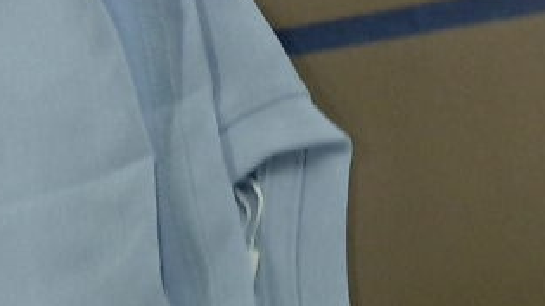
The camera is 0.221 m above the tabletop.
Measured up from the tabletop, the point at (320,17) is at 0.000 m.
